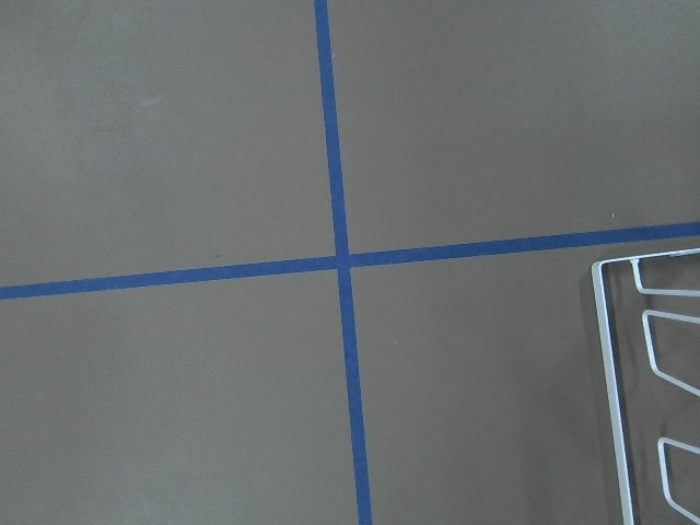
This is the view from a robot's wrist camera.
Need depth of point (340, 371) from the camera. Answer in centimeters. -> 38.4 centimetres
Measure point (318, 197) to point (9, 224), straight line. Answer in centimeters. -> 25.7 centimetres
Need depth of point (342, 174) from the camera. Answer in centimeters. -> 39.0 centimetres
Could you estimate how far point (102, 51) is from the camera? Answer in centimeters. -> 41.3 centimetres
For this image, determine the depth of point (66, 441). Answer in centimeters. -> 40.2 centimetres
